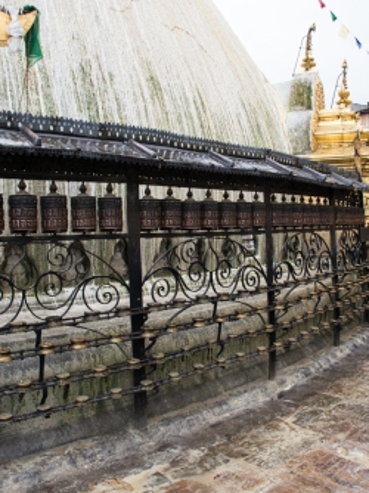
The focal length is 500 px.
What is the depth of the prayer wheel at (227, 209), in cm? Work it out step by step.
Edges: (226, 191), (227, 229)
Actual span ~ 29.6 cm
Span in pixels = sqrt((227 - 226)**2 + (229 - 191)**2) = 38 px
Distance = focal length * actual span / span in pixels = 500 * 29.6 / 38 = 389.5 cm
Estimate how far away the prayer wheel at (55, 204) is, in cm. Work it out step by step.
Edges: (52, 180), (55, 233)
Actual span ~ 30.6 cm
Span in pixels = sqrt((55 - 52)**2 + (233 - 180)**2) = 53 px
Distance = focal length * actual span / span in pixels = 500 * 30.6 / 53 = 288.7 cm
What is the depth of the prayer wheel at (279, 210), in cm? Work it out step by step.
Edges: (274, 194), (276, 227)
Actual span ~ 29.3 cm
Span in pixels = sqrt((276 - 274)**2 + (227 - 194)**2) = 33 px
Distance = focal length * actual span / span in pixels = 500 * 29.3 / 33 = 443.9 cm
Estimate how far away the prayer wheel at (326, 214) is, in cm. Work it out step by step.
Edges: (324, 200), (326, 225)
Actual span ~ 27.7 cm
Span in pixels = sqrt((326 - 324)**2 + (225 - 200)**2) = 25 px
Distance = focal length * actual span / span in pixels = 500 * 27.7 / 25 = 554.0 cm
